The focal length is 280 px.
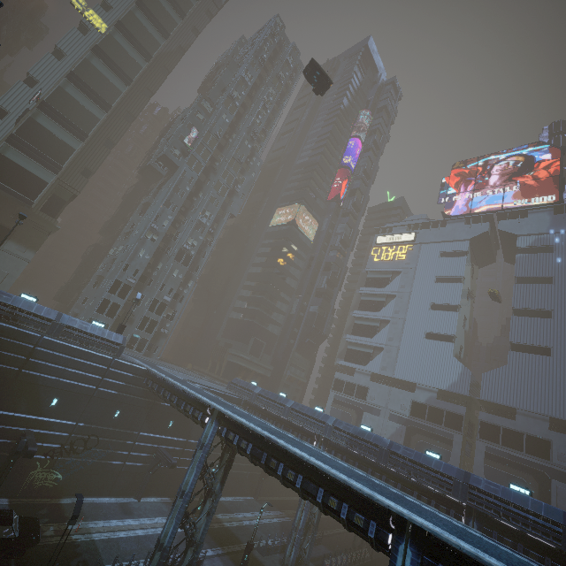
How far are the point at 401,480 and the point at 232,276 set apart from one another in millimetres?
52233

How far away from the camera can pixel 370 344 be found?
59281mm

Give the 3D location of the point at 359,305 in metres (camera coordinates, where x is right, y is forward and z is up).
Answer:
(17.89, 66.19, -5.27)

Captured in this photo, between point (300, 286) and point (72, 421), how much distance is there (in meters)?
50.8

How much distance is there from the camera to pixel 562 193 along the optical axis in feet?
166

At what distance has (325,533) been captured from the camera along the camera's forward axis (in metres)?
37.7

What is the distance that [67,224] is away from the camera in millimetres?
77000

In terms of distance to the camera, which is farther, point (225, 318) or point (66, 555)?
point (225, 318)

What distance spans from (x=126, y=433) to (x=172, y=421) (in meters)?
4.83

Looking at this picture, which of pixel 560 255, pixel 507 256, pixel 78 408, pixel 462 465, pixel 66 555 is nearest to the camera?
pixel 66 555

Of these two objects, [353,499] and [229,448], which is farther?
[229,448]

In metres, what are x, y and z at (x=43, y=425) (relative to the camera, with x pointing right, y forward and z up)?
(-19.93, 23.58, -11.90)

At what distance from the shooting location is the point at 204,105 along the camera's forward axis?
51.3 metres

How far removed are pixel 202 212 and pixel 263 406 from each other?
33.3 m

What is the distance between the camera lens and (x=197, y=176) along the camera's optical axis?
48.8m

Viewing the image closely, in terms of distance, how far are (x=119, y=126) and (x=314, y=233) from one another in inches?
1830

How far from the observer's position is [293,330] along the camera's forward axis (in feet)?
212

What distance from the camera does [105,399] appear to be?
88.1 ft

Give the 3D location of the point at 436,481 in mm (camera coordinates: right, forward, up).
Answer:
(12182, 22469, -15763)

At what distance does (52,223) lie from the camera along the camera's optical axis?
1521 inches

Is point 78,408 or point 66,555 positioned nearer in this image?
point 66,555

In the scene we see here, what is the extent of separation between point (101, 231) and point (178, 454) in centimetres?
4478

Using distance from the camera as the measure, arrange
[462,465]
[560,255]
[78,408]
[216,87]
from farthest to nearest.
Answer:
[216,87] → [560,255] → [462,465] → [78,408]
